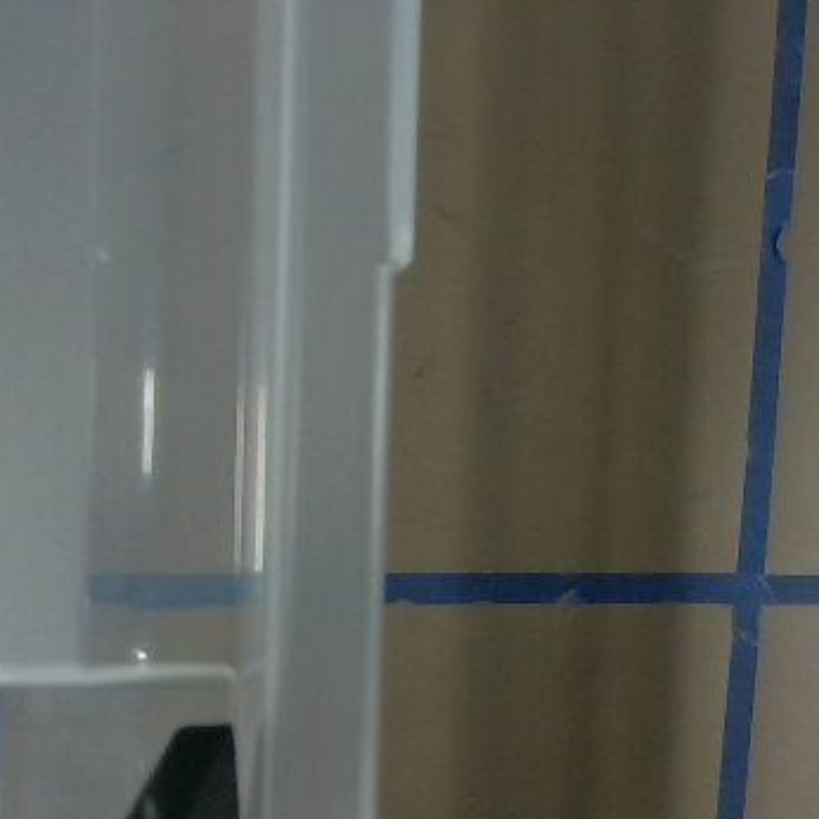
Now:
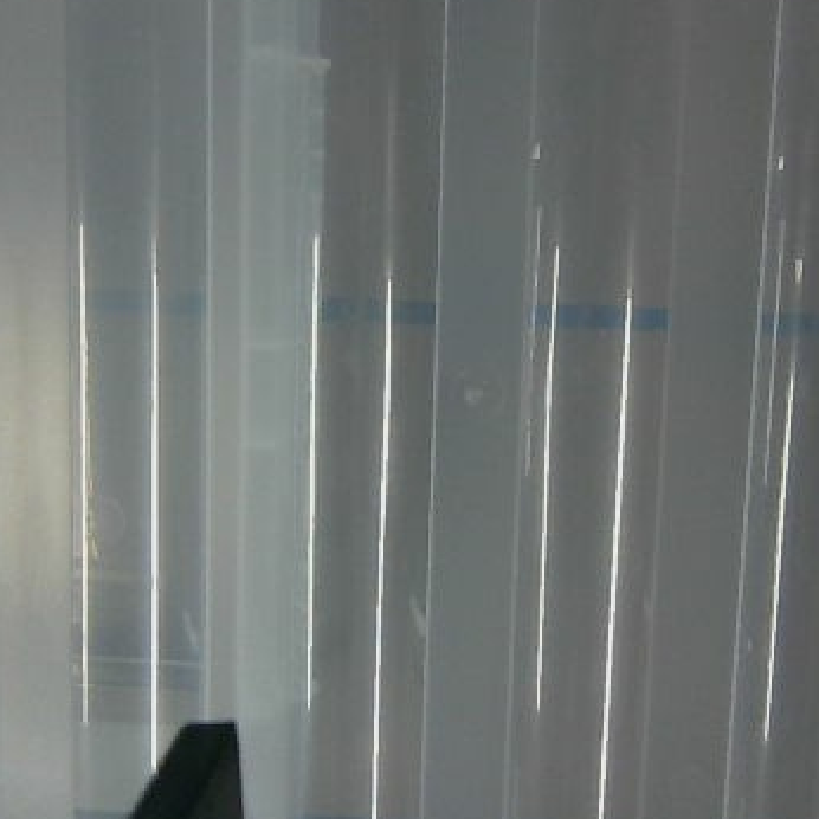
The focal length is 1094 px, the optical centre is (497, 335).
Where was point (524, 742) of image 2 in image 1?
out of view
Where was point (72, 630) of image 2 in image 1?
out of view
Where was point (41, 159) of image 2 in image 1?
out of view
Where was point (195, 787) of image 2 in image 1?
on the gripper
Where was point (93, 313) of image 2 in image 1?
out of view
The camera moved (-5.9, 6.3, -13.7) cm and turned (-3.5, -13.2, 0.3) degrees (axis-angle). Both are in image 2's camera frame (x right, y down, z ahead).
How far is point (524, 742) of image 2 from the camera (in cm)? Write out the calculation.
Same point in image 1: out of view, so can't triangulate
Estimated depth ≈ 49.9 cm
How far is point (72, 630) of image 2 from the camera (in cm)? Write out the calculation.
Same point in image 1: out of view, so can't triangulate
Estimated depth ≈ 48.9 cm
